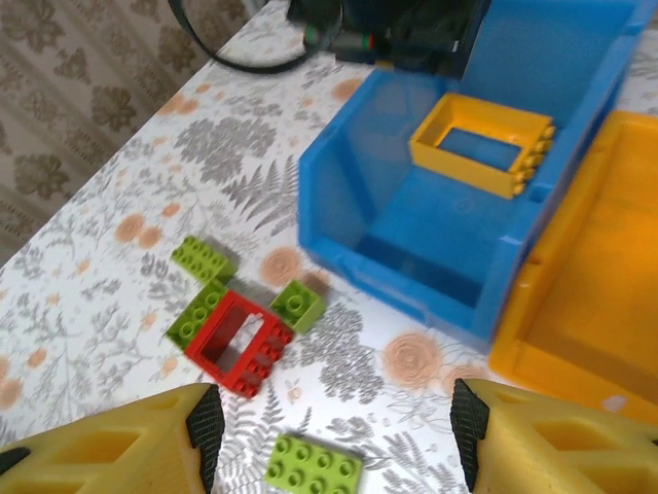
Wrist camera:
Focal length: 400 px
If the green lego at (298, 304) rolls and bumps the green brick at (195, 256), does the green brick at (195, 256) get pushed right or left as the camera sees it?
left

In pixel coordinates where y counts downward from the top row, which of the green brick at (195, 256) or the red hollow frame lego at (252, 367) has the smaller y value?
the green brick

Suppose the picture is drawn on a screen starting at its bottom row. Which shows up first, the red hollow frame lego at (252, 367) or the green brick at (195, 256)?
the red hollow frame lego

